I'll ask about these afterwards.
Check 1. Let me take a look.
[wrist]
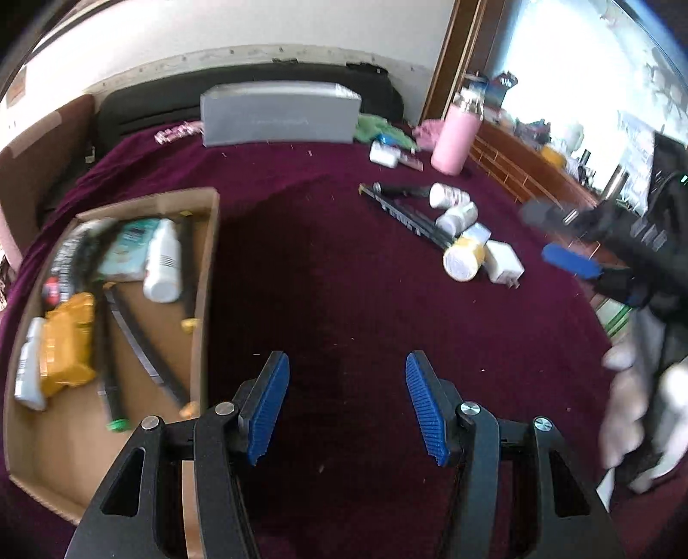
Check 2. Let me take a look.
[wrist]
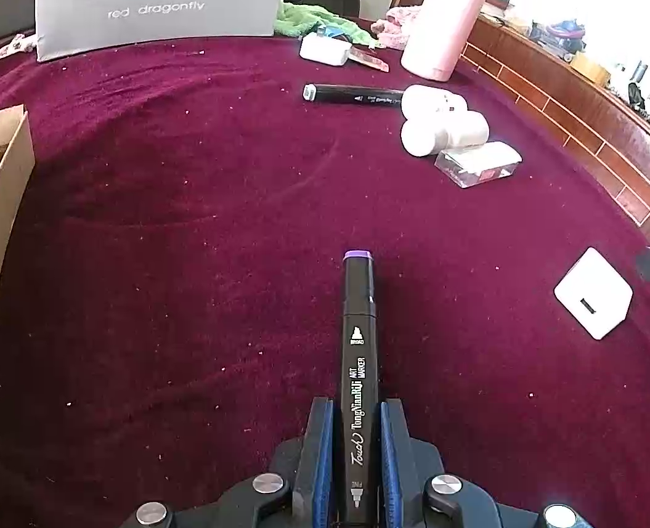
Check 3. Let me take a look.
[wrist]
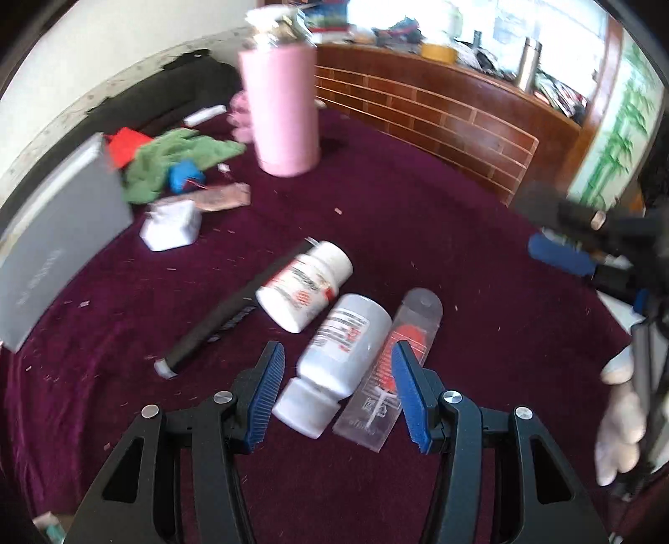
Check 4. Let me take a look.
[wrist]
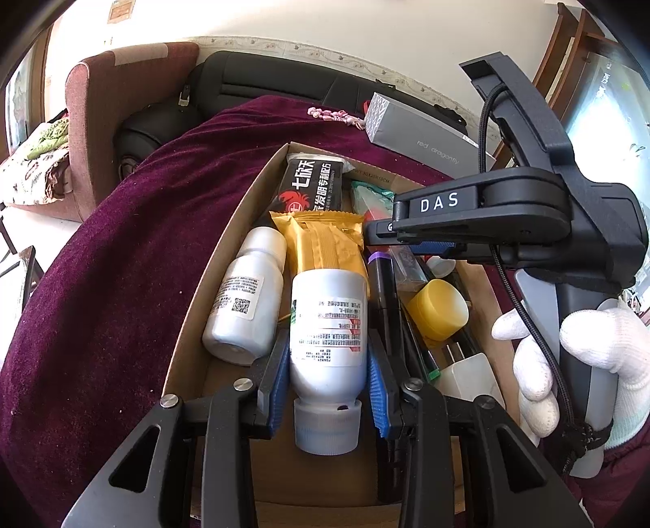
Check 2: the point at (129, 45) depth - 0.320 m
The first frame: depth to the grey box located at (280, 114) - 0.364 m
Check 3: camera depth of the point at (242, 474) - 0.112 m
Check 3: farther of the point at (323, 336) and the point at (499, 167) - the point at (499, 167)
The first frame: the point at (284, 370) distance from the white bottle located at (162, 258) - 0.147 m
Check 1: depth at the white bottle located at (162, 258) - 0.172 m
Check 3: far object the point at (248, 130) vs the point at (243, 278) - the point at (248, 130)
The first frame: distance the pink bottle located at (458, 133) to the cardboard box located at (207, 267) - 0.455 m
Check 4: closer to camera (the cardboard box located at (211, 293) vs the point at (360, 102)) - the cardboard box located at (211, 293)
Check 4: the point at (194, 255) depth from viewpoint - 0.150 m
